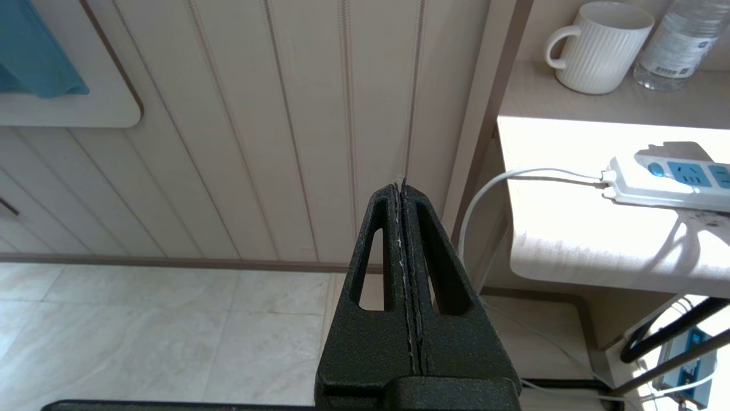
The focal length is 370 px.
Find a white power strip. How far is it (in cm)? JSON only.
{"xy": [650, 180], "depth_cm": 35.6}
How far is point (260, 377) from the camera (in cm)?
88.3
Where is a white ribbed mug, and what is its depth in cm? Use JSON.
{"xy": [607, 33], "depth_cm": 42.9}
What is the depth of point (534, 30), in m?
0.512
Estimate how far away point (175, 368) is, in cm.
90.9
